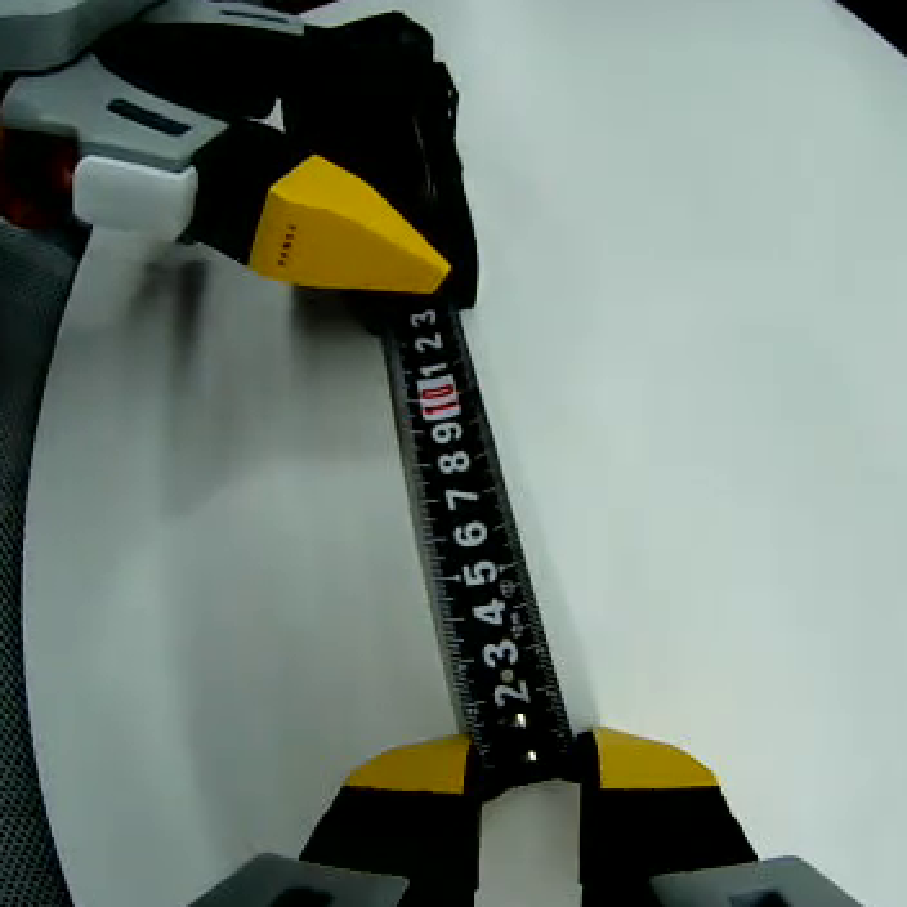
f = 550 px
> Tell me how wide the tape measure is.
2.1 cm
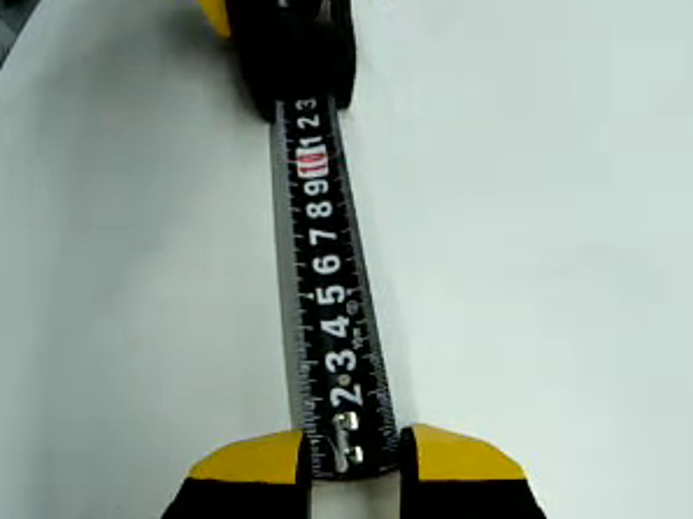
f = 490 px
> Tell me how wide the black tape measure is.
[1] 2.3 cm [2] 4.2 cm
1
